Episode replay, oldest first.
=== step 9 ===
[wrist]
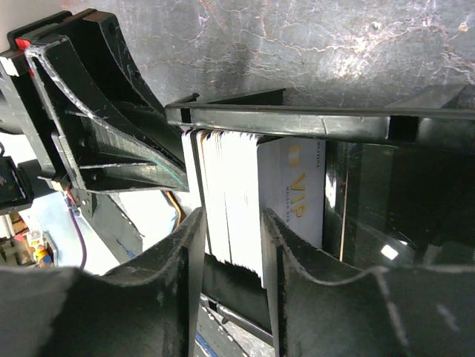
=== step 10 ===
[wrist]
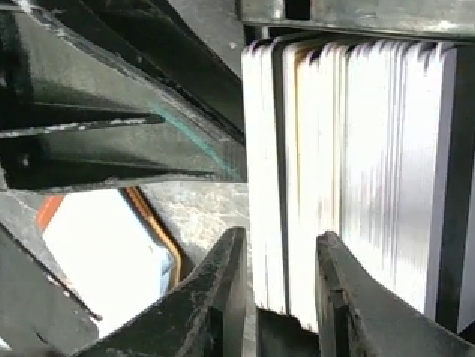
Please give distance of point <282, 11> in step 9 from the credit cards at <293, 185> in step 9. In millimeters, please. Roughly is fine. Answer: approximately 103 millimetres
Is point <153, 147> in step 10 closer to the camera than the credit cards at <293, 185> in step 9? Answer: no
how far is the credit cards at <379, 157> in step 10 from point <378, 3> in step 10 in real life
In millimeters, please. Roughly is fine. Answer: approximately 43 millimetres
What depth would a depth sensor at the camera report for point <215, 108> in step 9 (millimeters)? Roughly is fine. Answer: approximately 121 millimetres
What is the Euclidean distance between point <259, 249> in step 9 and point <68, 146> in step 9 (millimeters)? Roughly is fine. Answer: approximately 131 millimetres
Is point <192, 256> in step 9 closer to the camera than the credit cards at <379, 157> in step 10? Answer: yes
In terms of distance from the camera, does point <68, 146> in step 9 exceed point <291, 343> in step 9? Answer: yes
